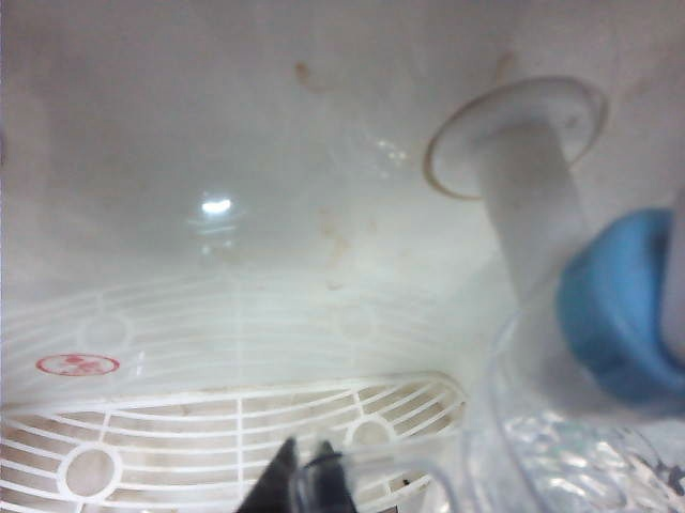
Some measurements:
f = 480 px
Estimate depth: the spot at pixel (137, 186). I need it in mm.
90 mm.
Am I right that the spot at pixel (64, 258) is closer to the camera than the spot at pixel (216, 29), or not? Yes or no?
No.
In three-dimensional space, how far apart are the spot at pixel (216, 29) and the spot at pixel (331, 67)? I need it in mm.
17 mm.
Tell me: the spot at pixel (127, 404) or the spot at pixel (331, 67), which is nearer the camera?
The spot at pixel (331, 67).
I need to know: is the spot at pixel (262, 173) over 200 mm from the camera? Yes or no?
No.
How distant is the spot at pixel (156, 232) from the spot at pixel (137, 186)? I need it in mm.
16 mm.
